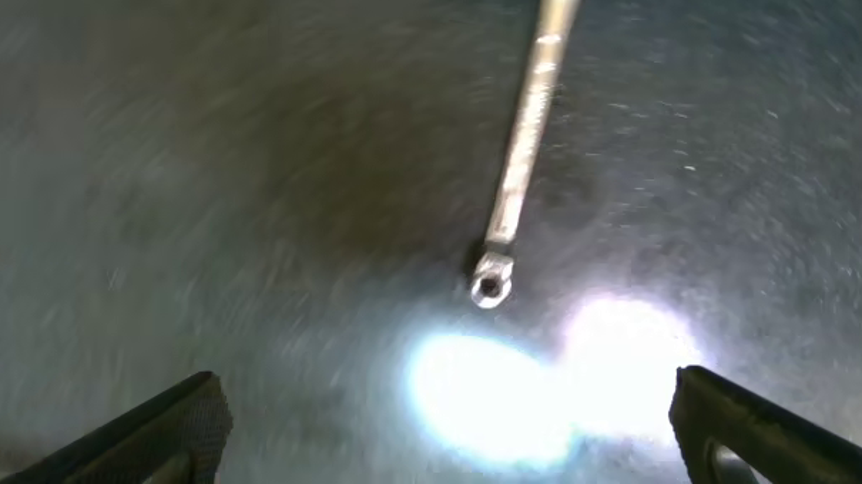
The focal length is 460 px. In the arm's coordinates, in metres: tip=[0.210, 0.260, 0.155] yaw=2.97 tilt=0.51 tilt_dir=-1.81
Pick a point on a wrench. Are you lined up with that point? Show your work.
Wrench: at (492, 282)
Going straight down, the gripper lands at: (447, 306)
Gap right in the image ≈ 0.023 m
Gap up in the image ≈ 0.012 m
Image right, in the arm's axes = (cos(yaw), sin(yaw)) = (cos(2.97), sin(2.97)) = (-0.985, 0.171)
Image up, in the arm's axes = (-sin(yaw), cos(yaw)) = (-0.171, -0.985)
Move = gap right · image right + gap up · image up = 0.023 · (-0.985, 0.171) + 0.012 · (-0.171, -0.985) = (-0.025, -0.008) m
Goal = tip + move = (0.210, 0.260) + (-0.025, -0.008) = (0.185, 0.252) m
Length of the move = √((-0.025)² + (-0.008)²) = 0.026 m
Lined up (within 0.02 m)? 0.026 ≥ 0.02, so no
